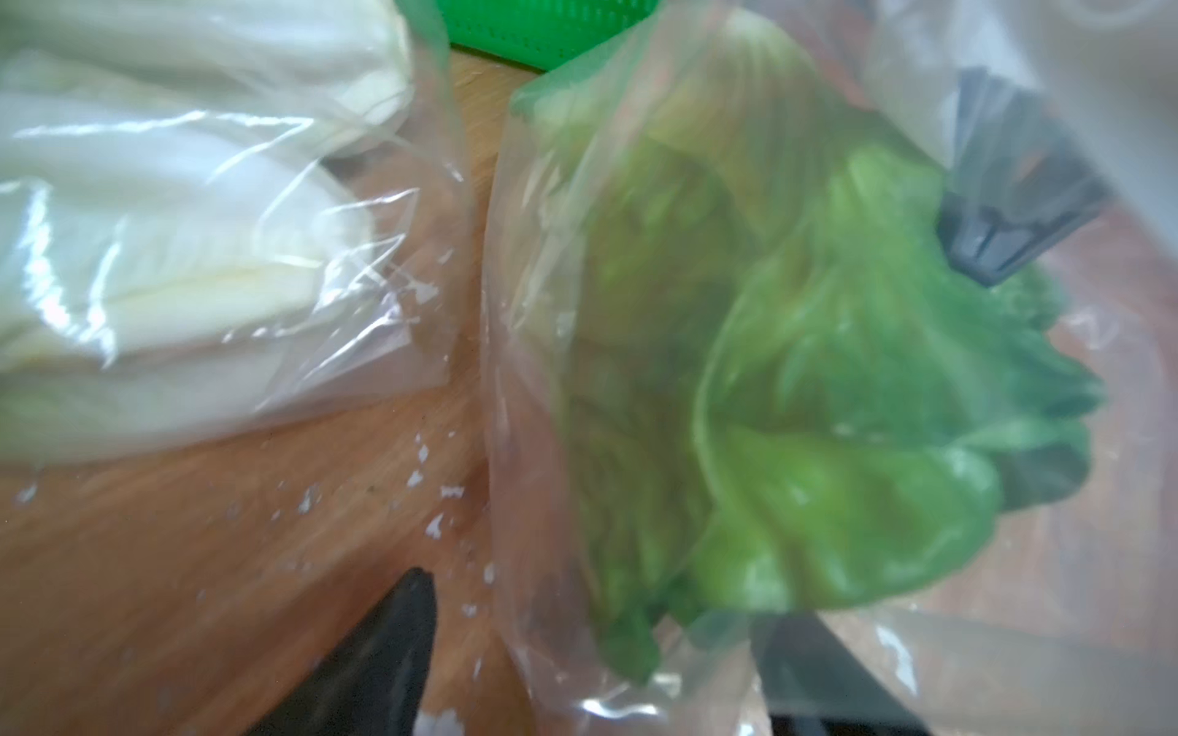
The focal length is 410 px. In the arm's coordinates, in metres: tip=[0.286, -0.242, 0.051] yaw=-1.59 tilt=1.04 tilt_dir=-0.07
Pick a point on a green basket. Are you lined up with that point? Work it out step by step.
Green basket: at (534, 32)
Going straight down, the gripper lands at: (585, 601)
Error right in the image ≈ -0.036 m
Error up in the image ≈ 0.270 m
Image right, in the arm's axes = (cos(yaw), sin(yaw)) = (cos(-1.59), sin(-1.59)) = (-0.019, -1.000)
Image up, in the arm's axes = (-sin(yaw), cos(yaw)) = (1.000, -0.019)
Move = error right * image right + error up * image up = -0.036 * (-0.019, -1.000) + 0.270 * (1.000, -0.019) = (0.271, 0.031) m
Goal = tip + move = (0.286, -0.242) + (0.271, 0.031) = (0.557, -0.211) m
Length of the move = sqrt(0.271^2 + 0.031^2) = 0.273 m
Lined up (within 0.02 m)? 0.273 >= 0.02, so no
